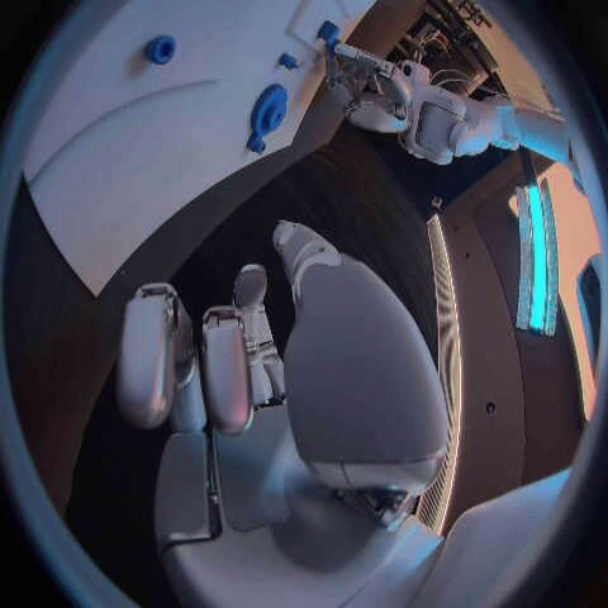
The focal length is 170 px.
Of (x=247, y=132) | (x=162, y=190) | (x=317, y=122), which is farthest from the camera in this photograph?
(x=317, y=122)

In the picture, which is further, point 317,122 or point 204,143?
point 317,122

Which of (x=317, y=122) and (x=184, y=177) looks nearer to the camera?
(x=184, y=177)

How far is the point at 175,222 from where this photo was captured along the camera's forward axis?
0.577ft

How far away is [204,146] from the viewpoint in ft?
0.432

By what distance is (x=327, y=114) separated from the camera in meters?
0.369

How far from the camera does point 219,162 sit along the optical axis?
17.2cm

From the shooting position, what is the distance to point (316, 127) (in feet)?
1.252

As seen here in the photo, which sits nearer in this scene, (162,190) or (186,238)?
(162,190)

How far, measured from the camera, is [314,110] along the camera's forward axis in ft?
0.962

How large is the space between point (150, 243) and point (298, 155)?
44.6 centimetres

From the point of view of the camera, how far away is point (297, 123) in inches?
10.53

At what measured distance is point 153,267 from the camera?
0.177 meters

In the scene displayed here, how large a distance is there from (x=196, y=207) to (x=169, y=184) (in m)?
0.082

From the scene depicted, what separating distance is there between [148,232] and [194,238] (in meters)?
0.116

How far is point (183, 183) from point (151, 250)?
0.076 metres

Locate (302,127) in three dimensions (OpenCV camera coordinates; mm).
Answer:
(9, -322, 314)

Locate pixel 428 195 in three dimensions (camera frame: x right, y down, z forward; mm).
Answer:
(1929, -1275, 1914)

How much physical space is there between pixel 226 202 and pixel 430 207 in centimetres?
290.1

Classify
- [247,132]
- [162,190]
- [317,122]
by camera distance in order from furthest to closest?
[317,122] → [247,132] → [162,190]

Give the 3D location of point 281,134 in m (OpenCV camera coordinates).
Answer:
(-0.030, -0.245, 0.255)

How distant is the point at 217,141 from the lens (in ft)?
0.467

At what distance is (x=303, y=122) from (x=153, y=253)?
35.4 cm
